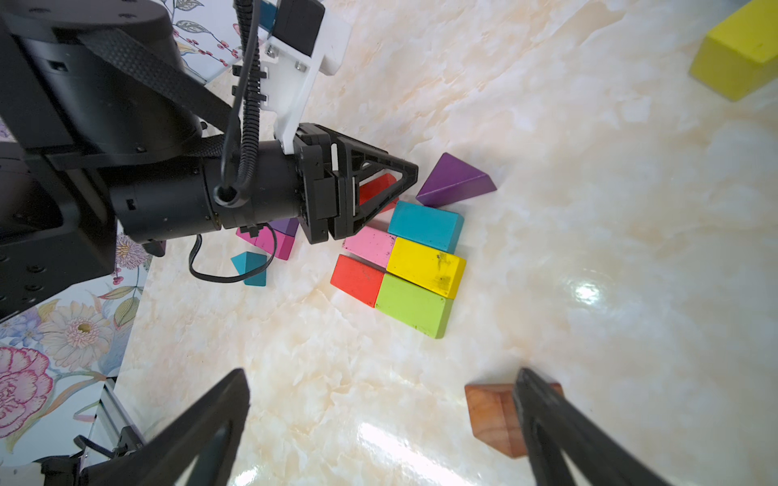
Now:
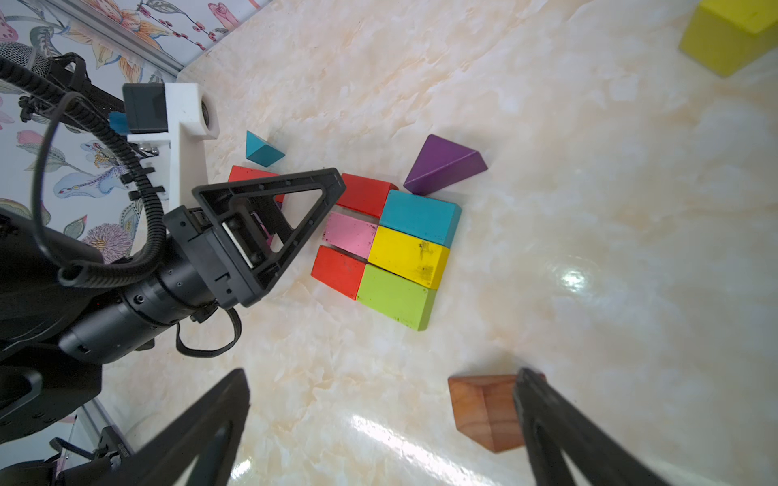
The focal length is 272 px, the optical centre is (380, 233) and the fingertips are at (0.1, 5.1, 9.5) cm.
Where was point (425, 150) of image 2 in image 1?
[438, 167]
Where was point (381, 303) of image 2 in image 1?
[399, 312]
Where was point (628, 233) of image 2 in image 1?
[642, 248]
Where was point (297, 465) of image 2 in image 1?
[314, 467]
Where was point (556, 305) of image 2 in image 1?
[572, 316]
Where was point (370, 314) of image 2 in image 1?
[388, 322]
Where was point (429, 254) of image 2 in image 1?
[447, 265]
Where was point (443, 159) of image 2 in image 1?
[454, 178]
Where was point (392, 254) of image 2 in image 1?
[410, 264]
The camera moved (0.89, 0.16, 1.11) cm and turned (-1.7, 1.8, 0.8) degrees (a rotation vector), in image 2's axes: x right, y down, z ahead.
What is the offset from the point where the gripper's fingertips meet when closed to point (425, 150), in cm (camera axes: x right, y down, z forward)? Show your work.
Match in image 1: (438, 167)
Lens distortion: small
Corrected for the turn = (438, 167) rotated by (1.7, -1.8, -0.8) degrees = (429, 158)
Shift in y = 158 - 150 = 8 px, too small to triangulate
Depth: about 20.2 cm
Right of the camera: about 3.4 cm
Down from the camera: about -5.8 cm
Offset = (right, down, depth) - fingertips = (3.4, -5.8, 20.2) - (0.1, 5.1, 9.5) = (3.3, -10.9, 10.7) cm
Between the fingers? no
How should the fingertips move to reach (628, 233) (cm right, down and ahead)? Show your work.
Match in image 1: (642, 248)
Lens distortion: small
Corrected for the turn = (642, 248) rotated by (1.7, -1.8, -0.8) degrees = (626, 236)
Shift in y = 236 - 233 = 3 px, too small to triangulate
Depth: about 15.3 cm
Right of the camera = (x - centre x) * depth / focal length = (628 - 380) * 15.3 / 272 = 14.0 cm
Down from the camera = (y - centre y) * depth / focal length = (233 - 233) * 15.3 / 272 = 0.0 cm
Offset = (right, down, depth) - fingertips = (14.0, 0.0, 15.3) - (0.1, 5.1, 9.5) = (13.9, -5.1, 5.8) cm
Between the fingers? no
